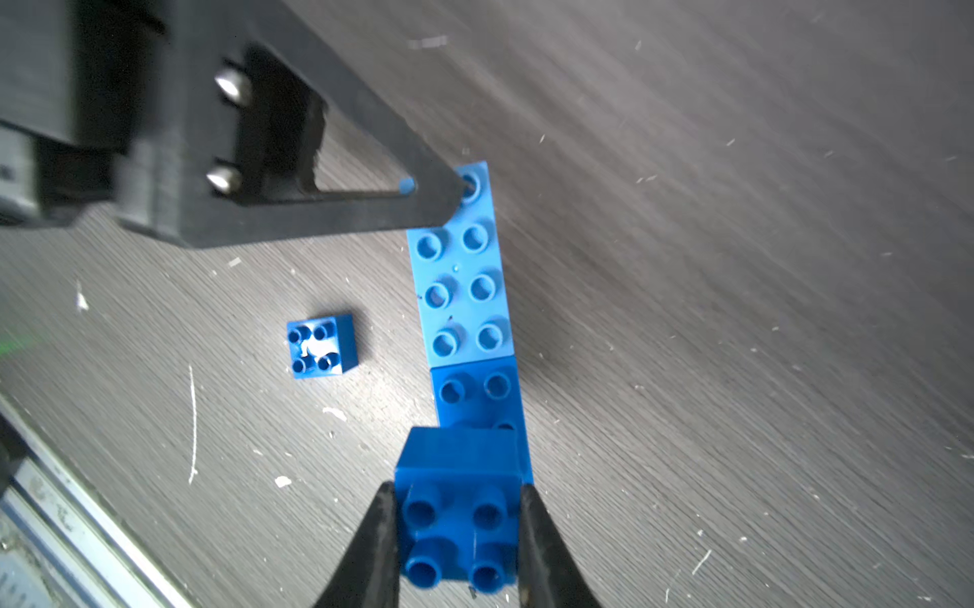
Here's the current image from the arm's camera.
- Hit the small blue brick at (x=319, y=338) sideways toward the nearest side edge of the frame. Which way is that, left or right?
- Left.
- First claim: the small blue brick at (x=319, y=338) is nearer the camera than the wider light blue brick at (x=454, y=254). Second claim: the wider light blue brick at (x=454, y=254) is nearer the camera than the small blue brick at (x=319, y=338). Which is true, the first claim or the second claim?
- The second claim.
